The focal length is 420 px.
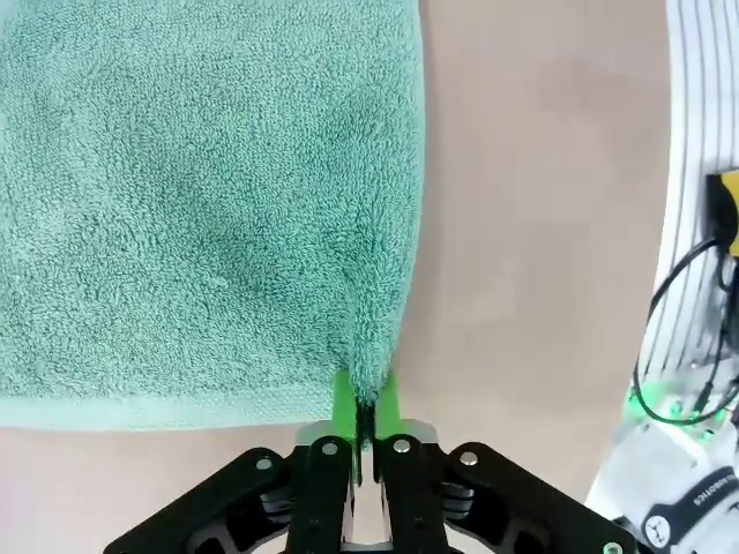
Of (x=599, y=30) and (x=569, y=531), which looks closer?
(x=569, y=531)

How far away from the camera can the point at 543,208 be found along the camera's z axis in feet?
0.497

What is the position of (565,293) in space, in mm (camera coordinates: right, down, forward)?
(84, 4, 165)

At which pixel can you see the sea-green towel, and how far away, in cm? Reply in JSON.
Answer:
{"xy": [198, 196], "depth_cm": 12.6}

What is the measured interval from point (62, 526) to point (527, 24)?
35.7 centimetres

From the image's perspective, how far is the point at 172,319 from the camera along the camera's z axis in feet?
0.456

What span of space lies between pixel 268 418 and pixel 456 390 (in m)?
0.080

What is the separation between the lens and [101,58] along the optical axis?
0.105 metres

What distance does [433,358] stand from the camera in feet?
0.547

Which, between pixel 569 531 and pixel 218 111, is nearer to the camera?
pixel 569 531

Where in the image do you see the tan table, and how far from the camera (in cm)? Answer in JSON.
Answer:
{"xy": [531, 231], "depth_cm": 15.4}

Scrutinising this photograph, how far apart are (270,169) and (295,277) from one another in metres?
0.037

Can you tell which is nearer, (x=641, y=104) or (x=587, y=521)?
(x=587, y=521)

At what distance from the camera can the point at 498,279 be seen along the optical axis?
15.9cm

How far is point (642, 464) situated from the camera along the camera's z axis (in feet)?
1.149

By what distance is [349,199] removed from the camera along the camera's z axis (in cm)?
13.3

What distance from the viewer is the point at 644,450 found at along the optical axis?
356 millimetres

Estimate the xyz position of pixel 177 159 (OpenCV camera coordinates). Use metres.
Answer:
(-0.062, -0.040, 0.122)

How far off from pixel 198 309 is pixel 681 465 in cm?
45.3
